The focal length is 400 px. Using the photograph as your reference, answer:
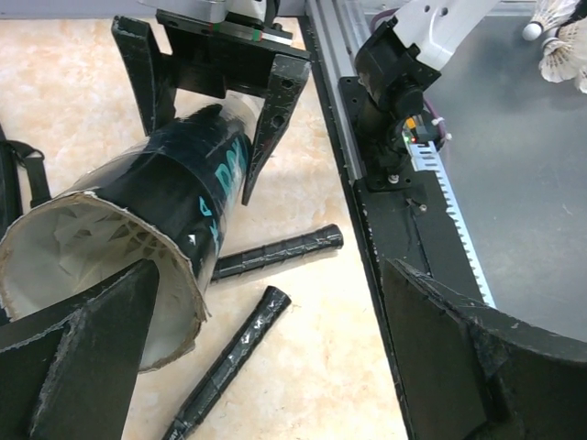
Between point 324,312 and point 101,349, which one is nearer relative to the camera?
point 101,349

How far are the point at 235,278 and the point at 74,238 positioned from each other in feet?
1.02

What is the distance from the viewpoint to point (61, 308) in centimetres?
9.3

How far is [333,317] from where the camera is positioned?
440 mm

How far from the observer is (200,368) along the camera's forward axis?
393 mm

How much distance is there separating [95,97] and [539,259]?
24.44 inches

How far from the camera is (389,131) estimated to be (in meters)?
0.52

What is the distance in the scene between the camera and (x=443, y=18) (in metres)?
0.40

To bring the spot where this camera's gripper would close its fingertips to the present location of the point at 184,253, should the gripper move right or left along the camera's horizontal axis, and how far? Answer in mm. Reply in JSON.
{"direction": "left", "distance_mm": 25}

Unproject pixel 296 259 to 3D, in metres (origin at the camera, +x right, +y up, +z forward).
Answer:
(0.003, -0.046, 0.464)

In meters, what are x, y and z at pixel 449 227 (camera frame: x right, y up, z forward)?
(0.197, -0.010, 0.512)

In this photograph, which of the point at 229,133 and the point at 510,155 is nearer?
the point at 229,133

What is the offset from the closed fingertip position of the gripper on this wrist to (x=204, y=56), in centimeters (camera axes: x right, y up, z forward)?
(-5.0, 12.9, 11.3)

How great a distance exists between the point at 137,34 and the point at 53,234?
5.47 inches

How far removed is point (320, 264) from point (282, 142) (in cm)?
18.0

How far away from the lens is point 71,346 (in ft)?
0.27

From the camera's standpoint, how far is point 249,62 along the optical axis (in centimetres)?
24.7

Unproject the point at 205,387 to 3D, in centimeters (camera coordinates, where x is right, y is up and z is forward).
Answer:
(-8.2, -15.6, 36.5)

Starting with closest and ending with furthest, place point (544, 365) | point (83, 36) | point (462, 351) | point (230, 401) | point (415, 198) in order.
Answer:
point (544, 365)
point (462, 351)
point (230, 401)
point (415, 198)
point (83, 36)

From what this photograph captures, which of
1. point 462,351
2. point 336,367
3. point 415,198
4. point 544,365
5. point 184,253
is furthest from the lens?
point 415,198

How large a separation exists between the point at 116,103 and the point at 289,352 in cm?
40.0

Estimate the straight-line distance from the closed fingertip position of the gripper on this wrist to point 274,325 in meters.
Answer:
0.29

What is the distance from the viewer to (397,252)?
48.8 centimetres

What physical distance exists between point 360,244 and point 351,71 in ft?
0.94

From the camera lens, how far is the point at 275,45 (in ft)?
0.74

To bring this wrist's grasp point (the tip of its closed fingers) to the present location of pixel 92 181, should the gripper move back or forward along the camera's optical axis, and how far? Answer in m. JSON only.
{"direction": "back", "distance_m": 0.024}

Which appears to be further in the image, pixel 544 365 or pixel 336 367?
pixel 336 367
